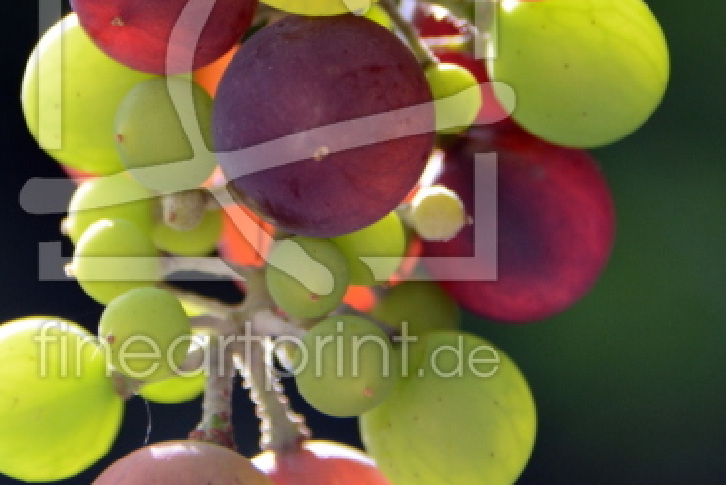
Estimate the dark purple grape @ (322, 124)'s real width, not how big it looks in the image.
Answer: ~1.5cm
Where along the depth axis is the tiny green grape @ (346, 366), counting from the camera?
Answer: ~13.0cm
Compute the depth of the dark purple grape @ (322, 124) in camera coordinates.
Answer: ~11.9cm
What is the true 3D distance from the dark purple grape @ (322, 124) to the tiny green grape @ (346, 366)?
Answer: ~2.1cm
